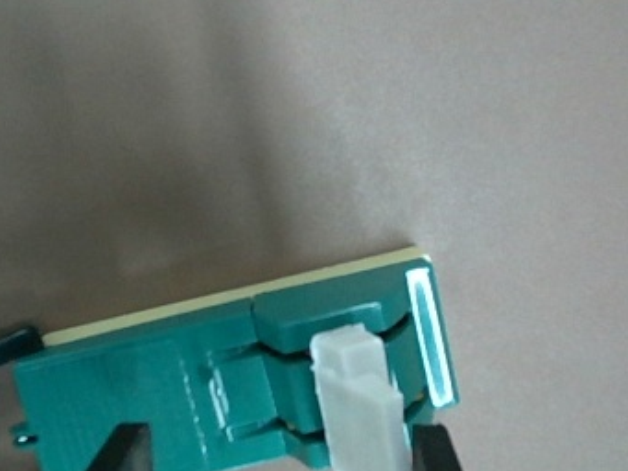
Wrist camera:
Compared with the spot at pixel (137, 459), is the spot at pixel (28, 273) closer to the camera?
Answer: No.
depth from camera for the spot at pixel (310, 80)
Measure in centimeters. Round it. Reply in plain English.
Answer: The spot at pixel (310, 80) is at a depth of 22 cm.
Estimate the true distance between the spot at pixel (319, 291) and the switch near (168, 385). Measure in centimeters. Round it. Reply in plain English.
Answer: The spot at pixel (319, 291) and the switch near (168, 385) sit about 5 cm from each other.
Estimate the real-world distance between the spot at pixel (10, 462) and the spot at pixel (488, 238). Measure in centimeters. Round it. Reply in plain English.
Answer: The distance separating the spot at pixel (10, 462) and the spot at pixel (488, 238) is roughly 17 cm.
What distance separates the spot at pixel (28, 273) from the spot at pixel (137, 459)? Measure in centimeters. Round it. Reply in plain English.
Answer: The vector from the spot at pixel (28, 273) to the spot at pixel (137, 459) has a length of 9 cm.
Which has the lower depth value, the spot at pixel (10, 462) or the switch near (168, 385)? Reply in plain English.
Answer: Of the spot at pixel (10, 462) and the switch near (168, 385), the lower depth value goes to the switch near (168, 385).
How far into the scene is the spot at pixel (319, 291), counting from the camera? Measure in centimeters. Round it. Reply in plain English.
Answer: The picture puts the spot at pixel (319, 291) at a depth of 20 cm.
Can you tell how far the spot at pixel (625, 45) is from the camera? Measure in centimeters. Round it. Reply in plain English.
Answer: The depth at the spot at pixel (625, 45) is 22 cm.
